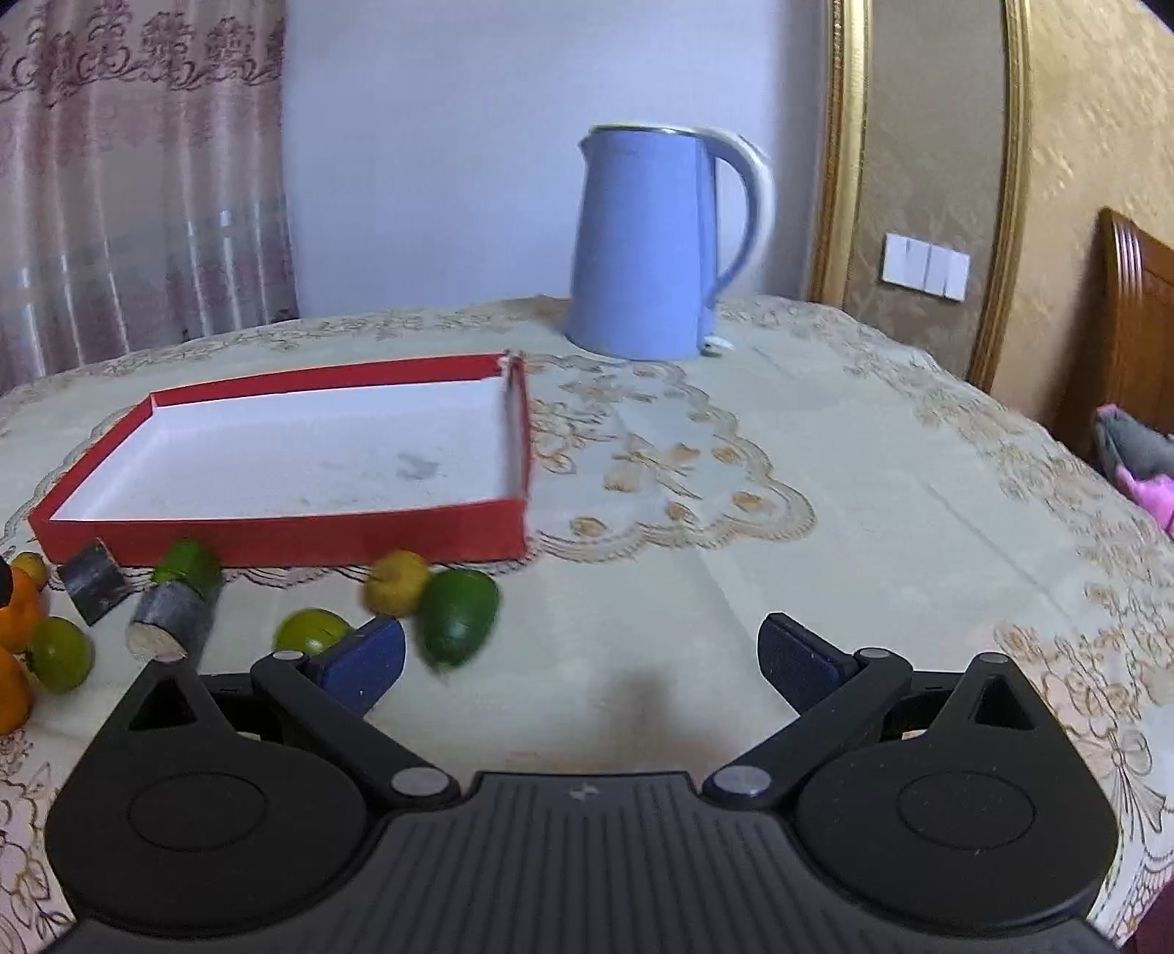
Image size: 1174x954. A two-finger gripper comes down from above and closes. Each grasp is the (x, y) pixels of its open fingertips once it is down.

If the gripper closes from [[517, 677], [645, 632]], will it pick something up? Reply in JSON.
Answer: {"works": false, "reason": "misses"}

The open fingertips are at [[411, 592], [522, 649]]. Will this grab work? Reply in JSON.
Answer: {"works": false, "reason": "blocked"}

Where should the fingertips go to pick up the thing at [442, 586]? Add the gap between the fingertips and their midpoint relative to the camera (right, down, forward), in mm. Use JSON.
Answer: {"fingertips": [[395, 639], [530, 619]], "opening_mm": 55, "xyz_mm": [-47, 57, 210]}

